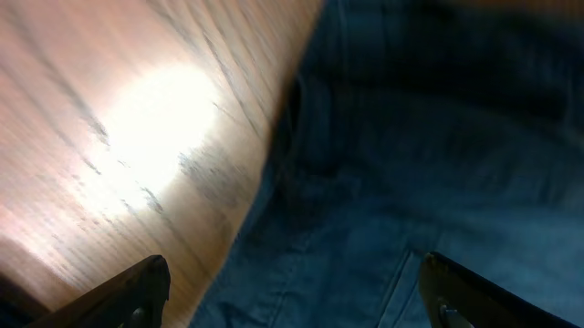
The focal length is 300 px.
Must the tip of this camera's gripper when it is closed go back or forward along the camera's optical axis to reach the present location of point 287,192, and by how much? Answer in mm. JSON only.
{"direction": "forward", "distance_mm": 75}

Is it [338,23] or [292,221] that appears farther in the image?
[292,221]

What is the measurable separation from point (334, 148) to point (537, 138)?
0.112m

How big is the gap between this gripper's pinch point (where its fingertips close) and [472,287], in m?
0.050

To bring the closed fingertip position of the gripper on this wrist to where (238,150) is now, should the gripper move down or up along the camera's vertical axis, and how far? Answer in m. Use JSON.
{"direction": "up", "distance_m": 0.041}

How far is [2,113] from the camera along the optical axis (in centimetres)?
14.8

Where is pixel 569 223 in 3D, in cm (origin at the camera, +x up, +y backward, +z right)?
(-3.7, -18.2, 17.1)

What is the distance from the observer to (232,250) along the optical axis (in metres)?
0.185

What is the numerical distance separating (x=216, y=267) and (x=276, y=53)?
135mm

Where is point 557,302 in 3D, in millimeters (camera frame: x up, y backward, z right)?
(-97, -207, 186)

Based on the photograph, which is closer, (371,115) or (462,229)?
(371,115)

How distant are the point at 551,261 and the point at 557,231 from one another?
0.078 feet

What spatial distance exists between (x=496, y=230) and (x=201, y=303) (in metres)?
0.199

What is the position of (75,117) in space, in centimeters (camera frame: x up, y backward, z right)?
(2.4, -15.0, -11.2)

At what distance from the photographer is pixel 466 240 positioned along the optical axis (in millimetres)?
186

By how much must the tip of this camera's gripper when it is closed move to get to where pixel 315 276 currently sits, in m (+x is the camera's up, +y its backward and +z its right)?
(-0.040, -0.100, 0.015)

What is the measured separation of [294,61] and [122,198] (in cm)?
12.3

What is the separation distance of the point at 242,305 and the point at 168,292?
0.119 metres

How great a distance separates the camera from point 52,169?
16.1 centimetres

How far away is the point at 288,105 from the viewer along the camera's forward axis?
15.0 centimetres

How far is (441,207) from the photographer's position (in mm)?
177

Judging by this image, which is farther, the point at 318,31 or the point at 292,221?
the point at 292,221

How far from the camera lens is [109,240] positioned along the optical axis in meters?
0.180

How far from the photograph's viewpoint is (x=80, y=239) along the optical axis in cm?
17.9

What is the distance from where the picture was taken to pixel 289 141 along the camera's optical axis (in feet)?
0.518
